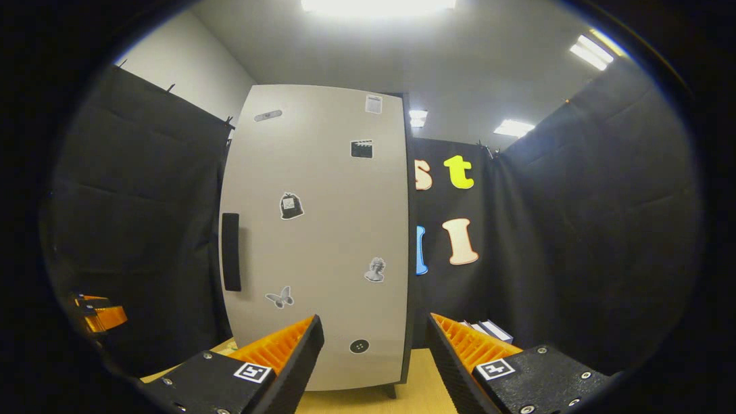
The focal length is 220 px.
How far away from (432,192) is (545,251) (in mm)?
696

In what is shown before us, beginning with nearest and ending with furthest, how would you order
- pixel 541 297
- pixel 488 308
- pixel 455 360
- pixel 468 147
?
pixel 455 360
pixel 541 297
pixel 488 308
pixel 468 147

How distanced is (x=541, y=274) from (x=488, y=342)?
92.5 cm

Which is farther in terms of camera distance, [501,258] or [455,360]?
[501,258]

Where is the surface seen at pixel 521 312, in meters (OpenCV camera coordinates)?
(0.691, 0.521, 0.671)

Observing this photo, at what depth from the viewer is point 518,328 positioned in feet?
2.107

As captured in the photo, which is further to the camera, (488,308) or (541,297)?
(488,308)

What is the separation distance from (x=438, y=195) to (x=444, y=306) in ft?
2.178

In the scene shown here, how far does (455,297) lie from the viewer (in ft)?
2.966

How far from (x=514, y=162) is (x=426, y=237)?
27.97 inches

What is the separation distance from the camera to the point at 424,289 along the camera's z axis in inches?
37.18

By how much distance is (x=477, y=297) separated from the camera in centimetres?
88.7

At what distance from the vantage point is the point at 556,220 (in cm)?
64.2

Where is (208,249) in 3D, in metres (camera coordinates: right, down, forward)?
(-0.762, 0.211, 0.801)

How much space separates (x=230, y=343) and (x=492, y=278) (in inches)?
47.55

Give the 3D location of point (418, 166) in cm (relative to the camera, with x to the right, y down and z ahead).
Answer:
(29.4, -27.7, 122.8)

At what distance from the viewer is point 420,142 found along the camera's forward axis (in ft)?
4.287

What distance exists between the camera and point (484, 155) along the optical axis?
126.6 centimetres

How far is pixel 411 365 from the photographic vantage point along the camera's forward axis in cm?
56.7

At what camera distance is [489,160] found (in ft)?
4.061

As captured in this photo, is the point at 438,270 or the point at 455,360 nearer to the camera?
the point at 455,360

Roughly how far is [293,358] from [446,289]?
1.018 m

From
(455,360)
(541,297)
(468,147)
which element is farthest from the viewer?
(468,147)
